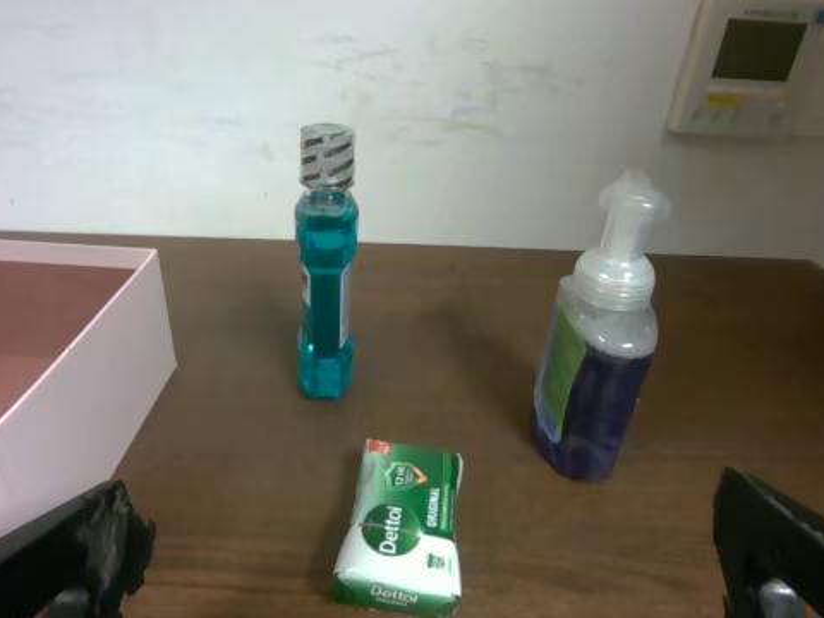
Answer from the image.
<question>In the frame, which way do you look from the bottle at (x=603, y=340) to find the green soap pack: down or up?
Options: down | up</question>
<answer>down</answer>
<question>Consider the green soap pack. Is the bottle to its right or its left in the image?
Options: left | right</question>
<answer>right</answer>
<question>Would the fingertips stop short of the green soap pack with the gripper advancing 22 cm?
Options: No | Yes</question>
<answer>No</answer>
